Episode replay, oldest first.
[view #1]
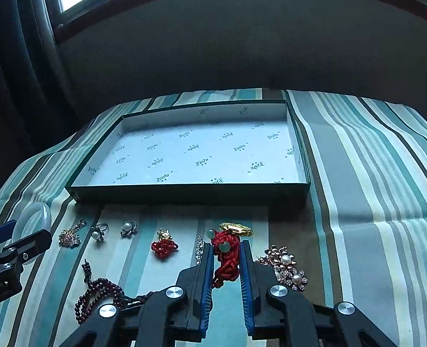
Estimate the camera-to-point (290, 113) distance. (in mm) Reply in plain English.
It's about 327 millimeters away.
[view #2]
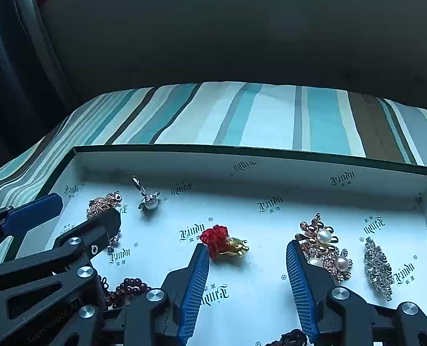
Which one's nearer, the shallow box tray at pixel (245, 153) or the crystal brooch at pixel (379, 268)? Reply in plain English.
It looks like the crystal brooch is nearer.
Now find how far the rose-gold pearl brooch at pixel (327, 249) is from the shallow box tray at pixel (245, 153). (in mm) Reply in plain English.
I'd say 84 millimeters.
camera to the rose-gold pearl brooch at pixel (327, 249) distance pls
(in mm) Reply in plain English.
It's about 119 millimeters away.
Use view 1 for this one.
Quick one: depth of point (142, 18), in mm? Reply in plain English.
Somewhere near 623 millimeters.
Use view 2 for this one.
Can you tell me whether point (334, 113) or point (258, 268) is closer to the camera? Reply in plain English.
Pretty sure it's point (258, 268).
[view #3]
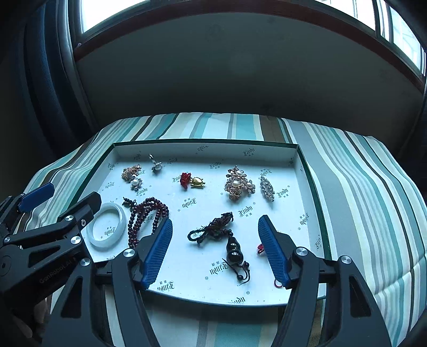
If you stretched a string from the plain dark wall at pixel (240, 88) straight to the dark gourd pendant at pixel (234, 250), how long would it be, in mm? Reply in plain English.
approx 589 millimeters
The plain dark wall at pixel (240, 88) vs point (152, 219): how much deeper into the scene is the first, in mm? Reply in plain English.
Roughly 362 millimeters farther from the camera.
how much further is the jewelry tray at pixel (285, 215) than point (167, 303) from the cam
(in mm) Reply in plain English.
The gap is 61 millimeters.
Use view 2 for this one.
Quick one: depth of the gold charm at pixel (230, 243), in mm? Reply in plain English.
About 143 millimeters.
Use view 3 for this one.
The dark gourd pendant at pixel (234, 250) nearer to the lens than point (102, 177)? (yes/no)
yes
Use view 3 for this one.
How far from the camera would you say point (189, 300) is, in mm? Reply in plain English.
I'd estimate 103 millimeters.
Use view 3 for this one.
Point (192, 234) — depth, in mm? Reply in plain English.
177 millimeters or so.
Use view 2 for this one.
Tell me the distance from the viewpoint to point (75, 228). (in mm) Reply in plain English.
Its depth is about 109 millimeters.
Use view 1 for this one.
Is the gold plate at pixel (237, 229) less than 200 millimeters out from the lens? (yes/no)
yes
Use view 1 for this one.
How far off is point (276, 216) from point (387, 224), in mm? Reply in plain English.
134 millimeters or so.
